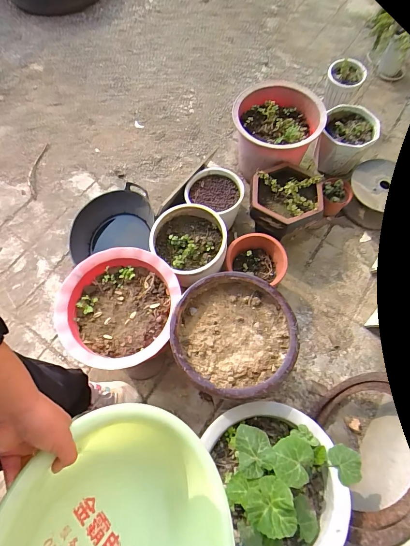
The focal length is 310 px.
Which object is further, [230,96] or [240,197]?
[230,96]

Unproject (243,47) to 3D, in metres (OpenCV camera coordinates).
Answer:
(0.260, -1.527, 2.103)

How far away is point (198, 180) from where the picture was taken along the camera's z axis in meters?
1.239

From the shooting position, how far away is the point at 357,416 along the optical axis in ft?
3.403

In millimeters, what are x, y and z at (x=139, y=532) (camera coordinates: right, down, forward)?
(-106, 415, 498)

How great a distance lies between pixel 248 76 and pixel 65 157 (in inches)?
47.69

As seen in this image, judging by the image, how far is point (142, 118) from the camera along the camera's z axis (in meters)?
1.646

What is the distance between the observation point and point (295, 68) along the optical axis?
195.3 centimetres

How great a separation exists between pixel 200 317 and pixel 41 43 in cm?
192.2

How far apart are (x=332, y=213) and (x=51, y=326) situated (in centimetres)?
123.2

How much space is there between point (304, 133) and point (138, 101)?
0.932 m

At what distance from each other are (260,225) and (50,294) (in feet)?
2.871

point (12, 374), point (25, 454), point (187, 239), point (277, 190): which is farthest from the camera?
point (277, 190)

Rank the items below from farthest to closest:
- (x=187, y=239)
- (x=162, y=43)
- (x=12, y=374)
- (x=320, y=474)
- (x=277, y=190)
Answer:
(x=162, y=43)
(x=277, y=190)
(x=187, y=239)
(x=320, y=474)
(x=12, y=374)

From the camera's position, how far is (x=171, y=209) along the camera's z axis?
3.472 ft

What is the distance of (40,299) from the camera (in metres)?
1.217

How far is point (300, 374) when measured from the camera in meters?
1.103

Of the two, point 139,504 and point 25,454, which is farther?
point 139,504

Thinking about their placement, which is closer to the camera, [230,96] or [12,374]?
[12,374]

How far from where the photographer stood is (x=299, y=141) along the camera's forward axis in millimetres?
1203

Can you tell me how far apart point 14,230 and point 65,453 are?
122.6cm

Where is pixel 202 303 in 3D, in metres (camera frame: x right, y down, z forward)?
(-0.007, 0.083, 0.845)

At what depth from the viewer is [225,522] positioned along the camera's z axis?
1.661 feet
